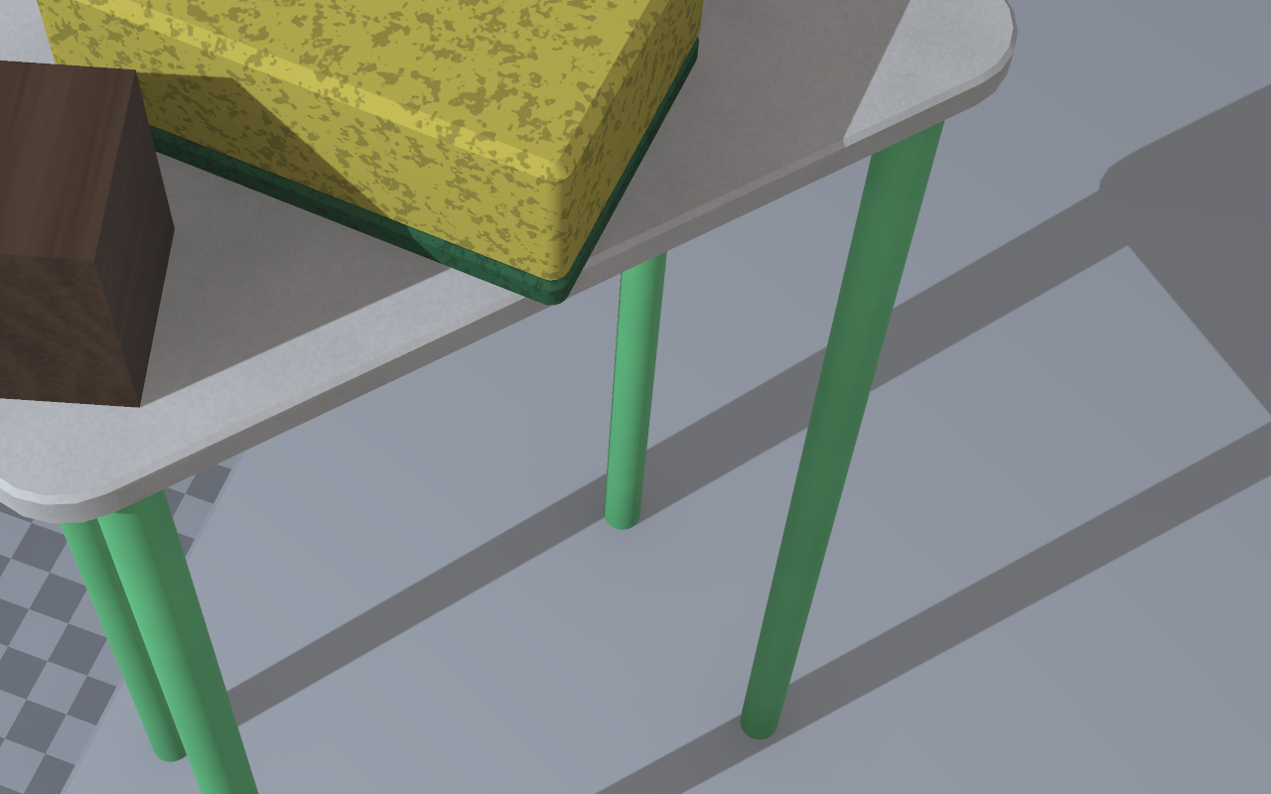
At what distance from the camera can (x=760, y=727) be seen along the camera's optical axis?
608mm

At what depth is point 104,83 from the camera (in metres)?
0.298

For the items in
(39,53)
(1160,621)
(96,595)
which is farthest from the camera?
(1160,621)

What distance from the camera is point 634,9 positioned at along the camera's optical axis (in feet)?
1.030

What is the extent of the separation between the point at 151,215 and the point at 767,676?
30.1 cm

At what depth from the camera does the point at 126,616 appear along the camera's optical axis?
0.522 meters

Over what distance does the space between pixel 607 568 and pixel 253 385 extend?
1.084ft

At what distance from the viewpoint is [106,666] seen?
1407 mm

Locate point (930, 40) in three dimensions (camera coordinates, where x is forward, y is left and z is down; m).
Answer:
(0.359, -0.050, -0.060)

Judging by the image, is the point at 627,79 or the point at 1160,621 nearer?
the point at 627,79

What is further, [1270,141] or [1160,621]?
[1270,141]

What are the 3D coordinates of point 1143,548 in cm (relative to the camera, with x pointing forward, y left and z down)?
(65.3, -15.6, 4.6)

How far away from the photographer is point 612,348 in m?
0.681

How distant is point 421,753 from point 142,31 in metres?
0.336

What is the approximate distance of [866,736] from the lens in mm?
618

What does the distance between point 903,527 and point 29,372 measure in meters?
0.386

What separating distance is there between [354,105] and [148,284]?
0.139ft

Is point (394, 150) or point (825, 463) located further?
point (825, 463)

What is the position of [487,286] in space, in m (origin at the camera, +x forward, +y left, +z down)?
(0.330, 0.023, -0.017)

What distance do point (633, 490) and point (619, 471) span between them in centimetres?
1.2

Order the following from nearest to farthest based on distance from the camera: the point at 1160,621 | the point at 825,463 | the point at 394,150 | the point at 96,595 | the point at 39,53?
the point at 394,150
the point at 39,53
the point at 825,463
the point at 96,595
the point at 1160,621

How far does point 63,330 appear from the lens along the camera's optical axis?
0.980ft

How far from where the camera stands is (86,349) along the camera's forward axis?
30.3cm
